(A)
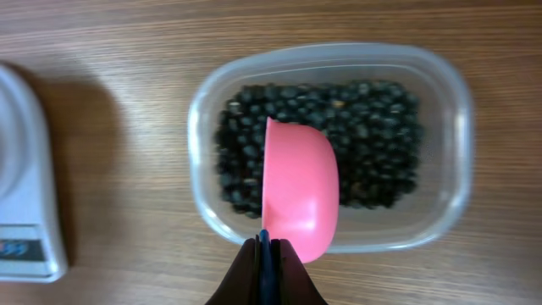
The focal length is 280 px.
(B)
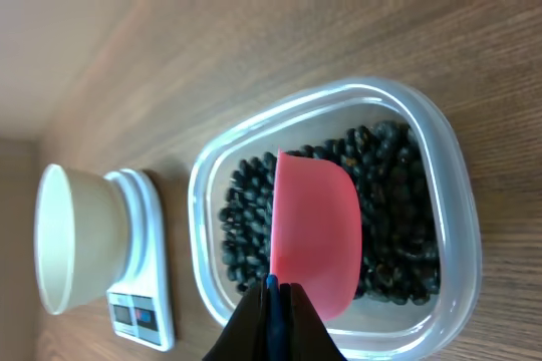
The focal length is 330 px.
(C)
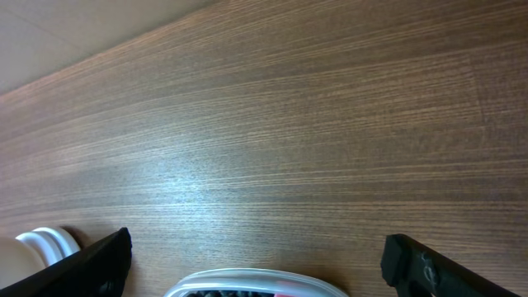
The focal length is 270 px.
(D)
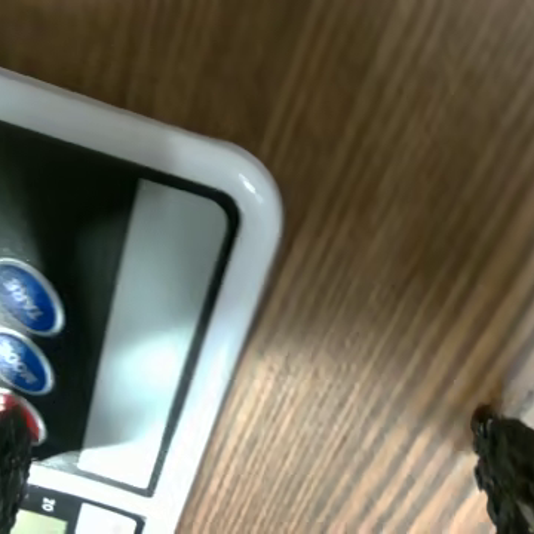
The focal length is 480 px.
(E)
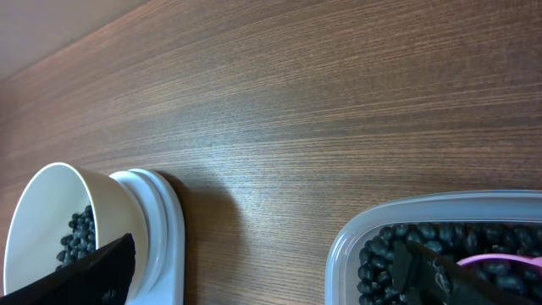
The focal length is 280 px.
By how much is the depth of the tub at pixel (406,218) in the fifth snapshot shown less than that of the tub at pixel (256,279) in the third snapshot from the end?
3.9 centimeters
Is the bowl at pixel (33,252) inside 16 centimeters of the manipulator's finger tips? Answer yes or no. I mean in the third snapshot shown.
no
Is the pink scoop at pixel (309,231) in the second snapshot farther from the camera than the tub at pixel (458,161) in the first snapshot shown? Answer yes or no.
no
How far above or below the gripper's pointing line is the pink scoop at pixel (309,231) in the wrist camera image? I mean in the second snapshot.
0.3 centimeters up
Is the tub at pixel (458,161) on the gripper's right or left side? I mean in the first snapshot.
right
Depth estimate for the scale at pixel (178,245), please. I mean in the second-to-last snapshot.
7.7 centimeters
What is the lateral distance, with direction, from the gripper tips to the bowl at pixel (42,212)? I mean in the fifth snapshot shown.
25.3 centimeters to the left
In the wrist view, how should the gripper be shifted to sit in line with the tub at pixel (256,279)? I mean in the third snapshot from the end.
0.3 centimeters to the left / 8.3 centimeters down
